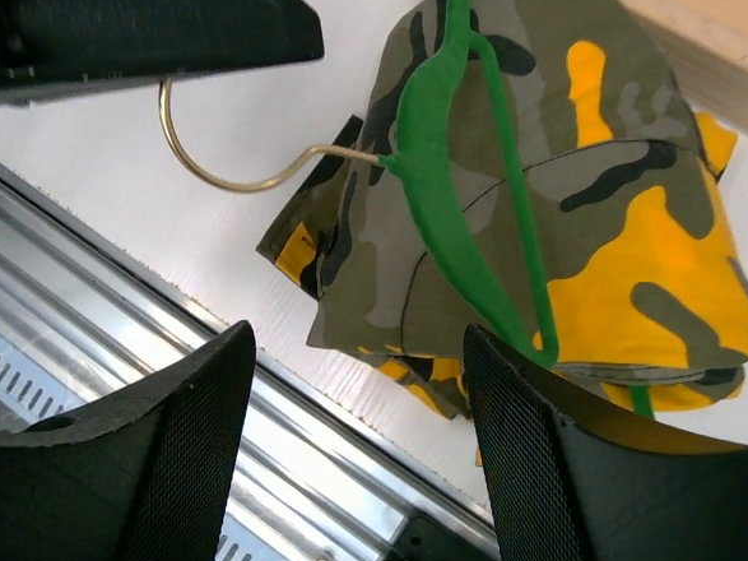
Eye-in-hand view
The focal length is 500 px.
How far ahead of your fingertips is the camo cloth at (656, 304), counting only the way the gripper faces?
A. 9 centimeters B. 2 centimeters C. 5 centimeters

C. 5 centimeters

In the left-right direction, how far is the camo cloth at (656, 304) from the fingers?
A. 13 centimeters right B. 13 centimeters left

A. 13 centimeters right

